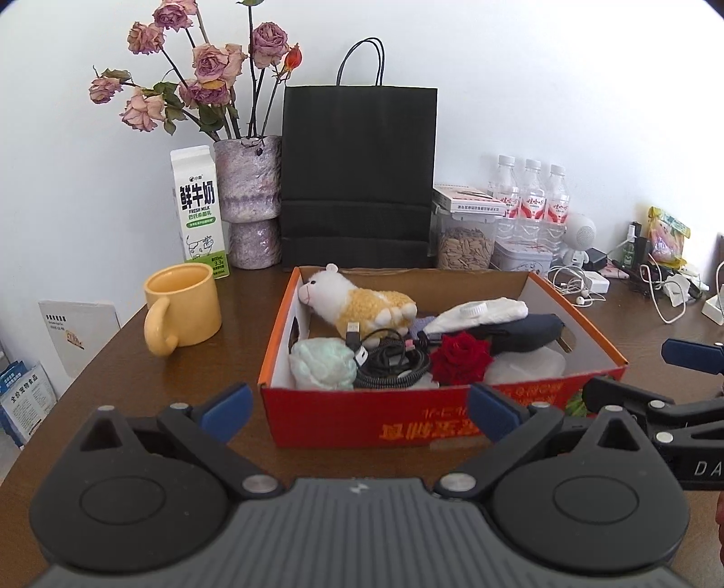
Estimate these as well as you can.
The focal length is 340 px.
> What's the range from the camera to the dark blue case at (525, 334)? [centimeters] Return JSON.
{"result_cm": 28.7}
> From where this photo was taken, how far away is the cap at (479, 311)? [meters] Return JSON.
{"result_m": 0.333}
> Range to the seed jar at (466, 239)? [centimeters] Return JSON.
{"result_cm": 55.7}
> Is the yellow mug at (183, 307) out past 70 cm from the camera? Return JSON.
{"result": false}
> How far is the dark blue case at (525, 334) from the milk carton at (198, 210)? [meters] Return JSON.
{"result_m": 0.497}
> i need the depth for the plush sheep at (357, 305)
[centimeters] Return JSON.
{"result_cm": 35.1}
